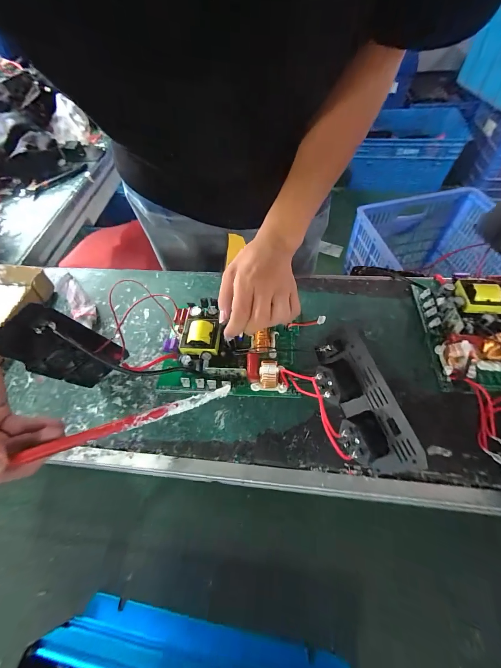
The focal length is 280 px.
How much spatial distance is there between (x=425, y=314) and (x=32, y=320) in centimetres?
42.4

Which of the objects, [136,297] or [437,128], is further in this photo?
[437,128]

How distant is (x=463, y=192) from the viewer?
3.379 ft

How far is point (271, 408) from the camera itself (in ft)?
1.011

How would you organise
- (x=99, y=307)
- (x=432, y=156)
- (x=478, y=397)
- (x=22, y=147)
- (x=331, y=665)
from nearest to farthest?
(x=331, y=665) < (x=478, y=397) < (x=99, y=307) < (x=22, y=147) < (x=432, y=156)

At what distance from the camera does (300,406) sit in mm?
306

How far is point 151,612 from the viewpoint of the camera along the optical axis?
0.237 metres

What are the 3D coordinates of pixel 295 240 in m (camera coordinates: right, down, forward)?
(0.054, -0.114, 0.336)

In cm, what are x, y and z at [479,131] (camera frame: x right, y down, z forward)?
(125.0, -110.5, 150.3)

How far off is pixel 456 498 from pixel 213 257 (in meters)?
0.568

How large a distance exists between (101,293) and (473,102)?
2.189 meters

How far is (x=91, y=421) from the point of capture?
1.036 ft

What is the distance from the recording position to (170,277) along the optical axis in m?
0.440

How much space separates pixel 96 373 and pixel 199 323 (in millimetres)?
125

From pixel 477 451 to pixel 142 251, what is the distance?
1.212 metres

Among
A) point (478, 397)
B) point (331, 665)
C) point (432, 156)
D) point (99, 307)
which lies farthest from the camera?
point (432, 156)

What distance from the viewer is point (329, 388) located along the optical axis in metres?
0.272

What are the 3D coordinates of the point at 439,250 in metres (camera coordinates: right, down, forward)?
(0.805, -0.354, 1.176)

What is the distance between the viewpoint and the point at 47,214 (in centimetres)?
54.6

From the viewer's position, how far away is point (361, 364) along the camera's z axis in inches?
10.89

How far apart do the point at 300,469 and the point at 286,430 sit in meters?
0.039

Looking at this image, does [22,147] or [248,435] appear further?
[22,147]

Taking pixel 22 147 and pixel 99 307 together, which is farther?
pixel 22 147
